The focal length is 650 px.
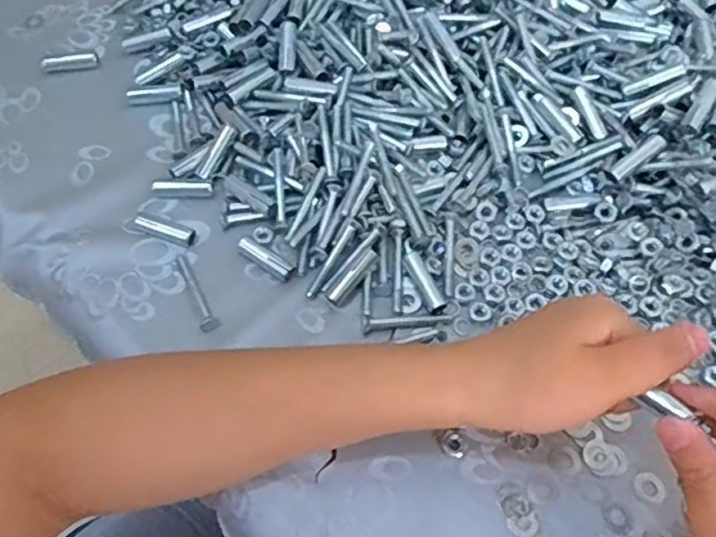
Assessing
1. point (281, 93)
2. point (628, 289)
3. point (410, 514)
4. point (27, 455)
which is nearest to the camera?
point (27, 455)

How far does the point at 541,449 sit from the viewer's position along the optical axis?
1.184 ft

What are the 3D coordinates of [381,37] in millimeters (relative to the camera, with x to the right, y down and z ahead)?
(17, -166, 471)

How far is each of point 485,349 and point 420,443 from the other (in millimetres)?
83

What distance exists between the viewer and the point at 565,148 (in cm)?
44.5

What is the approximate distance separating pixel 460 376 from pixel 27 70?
1.300ft

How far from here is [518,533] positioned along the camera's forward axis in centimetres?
33.9

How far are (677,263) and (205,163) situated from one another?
1.009ft

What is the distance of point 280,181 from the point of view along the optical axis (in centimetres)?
42.4

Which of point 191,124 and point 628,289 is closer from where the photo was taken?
point 628,289

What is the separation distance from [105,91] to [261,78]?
11.6 centimetres

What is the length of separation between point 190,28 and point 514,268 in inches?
11.90

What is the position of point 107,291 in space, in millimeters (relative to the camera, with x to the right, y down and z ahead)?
(-154, 14, 391)

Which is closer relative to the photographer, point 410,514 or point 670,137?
point 410,514

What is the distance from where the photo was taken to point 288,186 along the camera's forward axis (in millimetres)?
434

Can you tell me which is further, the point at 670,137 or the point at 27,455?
the point at 670,137

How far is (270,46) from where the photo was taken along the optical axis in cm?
47.2

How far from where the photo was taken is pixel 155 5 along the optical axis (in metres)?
0.507

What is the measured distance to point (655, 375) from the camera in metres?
0.291

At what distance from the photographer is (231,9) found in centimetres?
49.6

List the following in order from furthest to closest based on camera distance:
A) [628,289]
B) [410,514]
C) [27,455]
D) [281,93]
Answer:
[281,93] → [628,289] → [410,514] → [27,455]

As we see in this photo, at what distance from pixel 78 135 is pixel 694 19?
46.5cm

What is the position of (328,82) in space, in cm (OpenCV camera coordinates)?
(-2.1, -13.2, 46.3)
